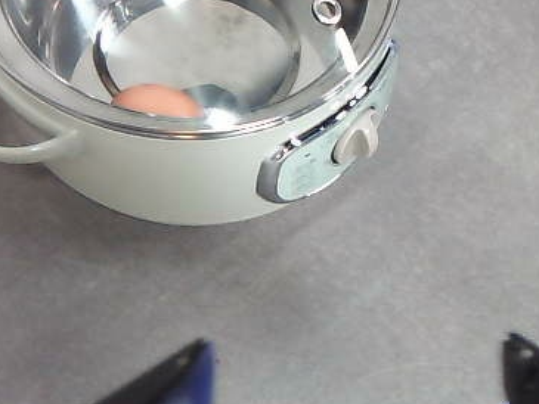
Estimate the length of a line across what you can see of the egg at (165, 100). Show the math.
True size ≈ 4.6 cm
Opposite edges: (120, 92), (202, 108)
Size in pixels = sqrt((202 - 120)^2 + (108 - 92)^2) = 84 px
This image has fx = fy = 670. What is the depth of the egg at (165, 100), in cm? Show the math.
Distance = focal length * true size / size in pixels = 670 * 4.6 / 84 = 36.7 cm
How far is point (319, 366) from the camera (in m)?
0.433
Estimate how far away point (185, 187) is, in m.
0.373
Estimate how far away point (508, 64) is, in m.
0.543
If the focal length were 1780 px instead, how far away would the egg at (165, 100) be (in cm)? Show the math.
Distance = focal length * true size / size in pixels = 1780 * 4.6 / 84 = 97.5 cm
